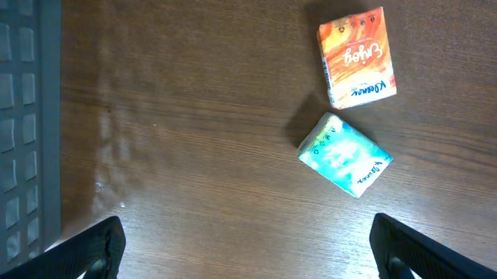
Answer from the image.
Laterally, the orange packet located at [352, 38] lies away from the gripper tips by 9 cm right.
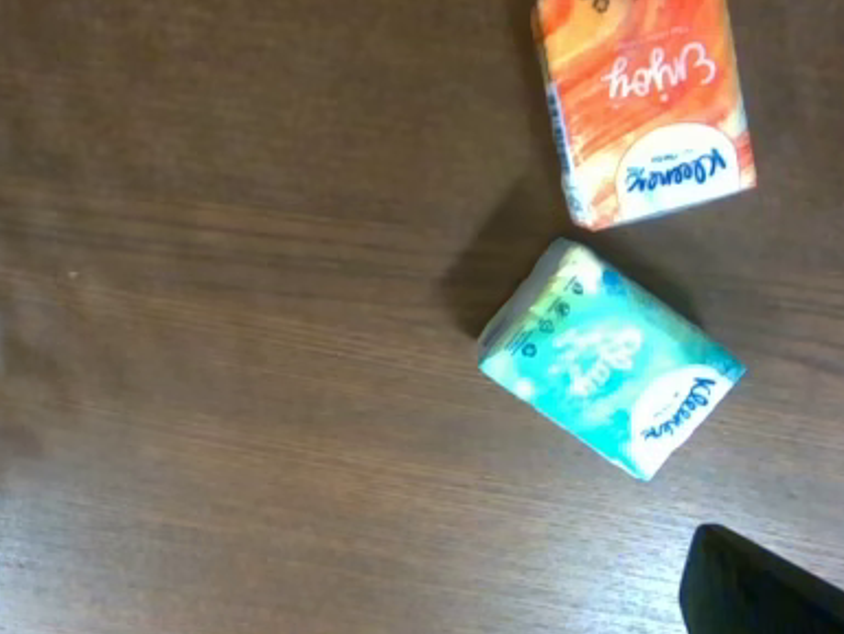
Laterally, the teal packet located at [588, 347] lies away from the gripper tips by 8 cm right.
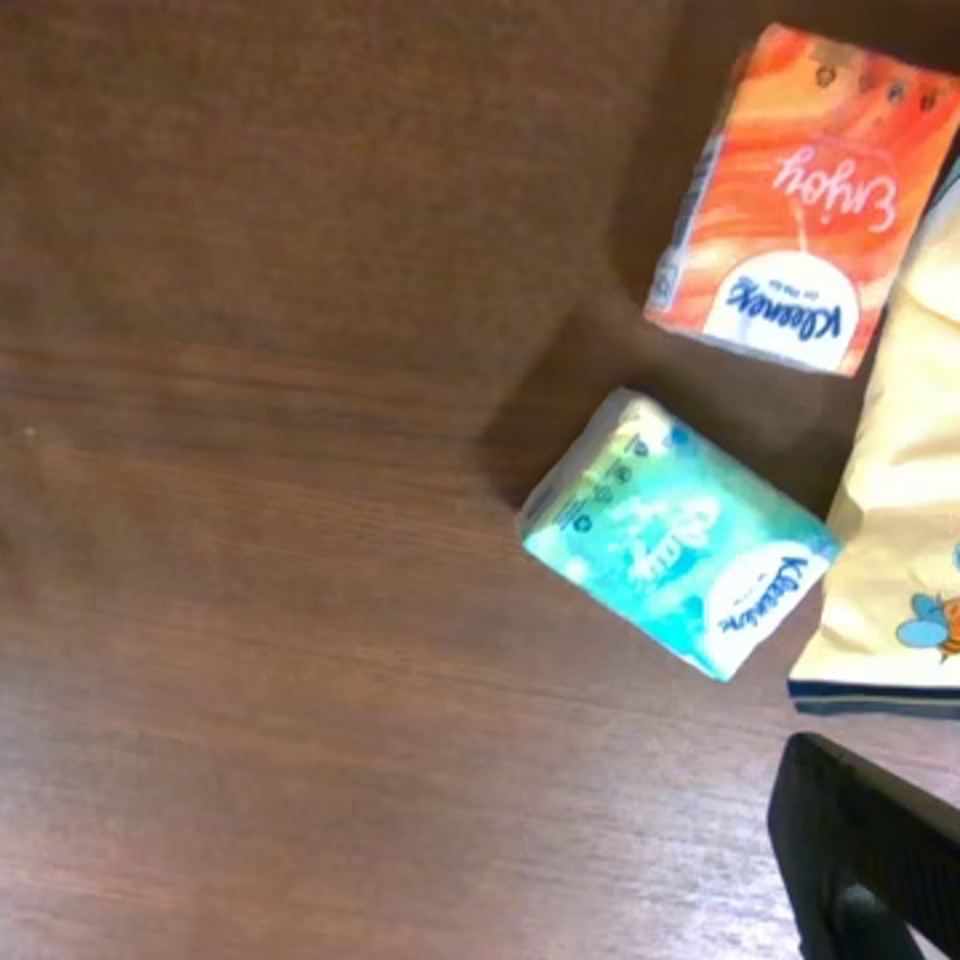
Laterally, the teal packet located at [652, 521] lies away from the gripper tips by 8 cm right.
